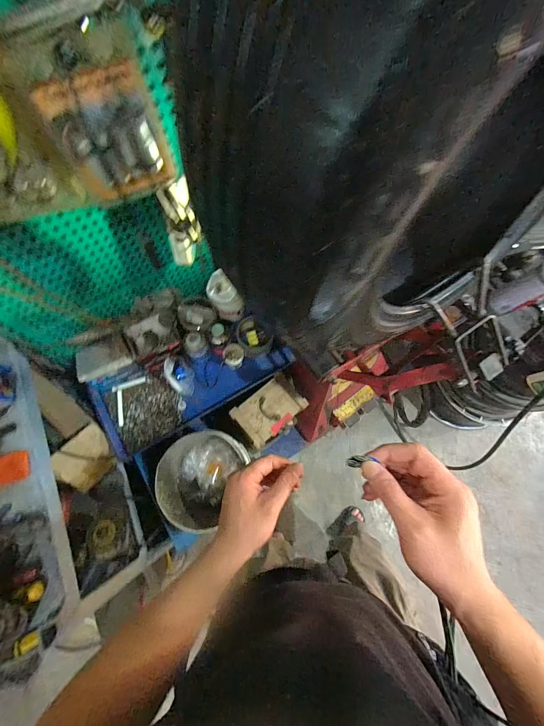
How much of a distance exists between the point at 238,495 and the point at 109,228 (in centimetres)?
54.4

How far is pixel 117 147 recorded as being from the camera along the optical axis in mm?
318

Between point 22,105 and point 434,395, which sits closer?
point 22,105

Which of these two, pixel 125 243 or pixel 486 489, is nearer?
pixel 125 243

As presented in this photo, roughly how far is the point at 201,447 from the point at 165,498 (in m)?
0.216

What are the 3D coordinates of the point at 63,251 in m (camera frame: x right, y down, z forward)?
(-0.393, -0.210, 0.559)

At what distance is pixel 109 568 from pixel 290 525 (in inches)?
28.46

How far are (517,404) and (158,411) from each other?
1.261 meters

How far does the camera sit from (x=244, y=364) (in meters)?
0.898

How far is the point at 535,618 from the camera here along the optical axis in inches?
45.60

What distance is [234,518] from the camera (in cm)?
35.9

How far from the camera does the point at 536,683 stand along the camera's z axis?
0.230 m

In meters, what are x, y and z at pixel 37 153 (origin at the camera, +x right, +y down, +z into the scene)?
(-0.247, -0.221, 0.313)

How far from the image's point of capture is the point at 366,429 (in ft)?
4.814

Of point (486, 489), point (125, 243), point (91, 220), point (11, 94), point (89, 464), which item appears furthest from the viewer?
point (486, 489)

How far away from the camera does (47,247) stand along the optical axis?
0.539m

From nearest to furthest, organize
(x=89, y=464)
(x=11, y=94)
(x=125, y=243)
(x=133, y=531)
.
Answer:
(x=11, y=94) < (x=125, y=243) < (x=89, y=464) < (x=133, y=531)

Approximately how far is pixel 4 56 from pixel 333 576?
73.8 cm

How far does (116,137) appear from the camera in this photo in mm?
312

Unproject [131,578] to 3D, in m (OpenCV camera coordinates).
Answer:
(-0.382, 0.584, 0.804)

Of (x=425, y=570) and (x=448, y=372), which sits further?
(x=448, y=372)

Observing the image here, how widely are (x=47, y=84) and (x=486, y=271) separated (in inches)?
24.94

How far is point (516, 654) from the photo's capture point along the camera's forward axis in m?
0.231
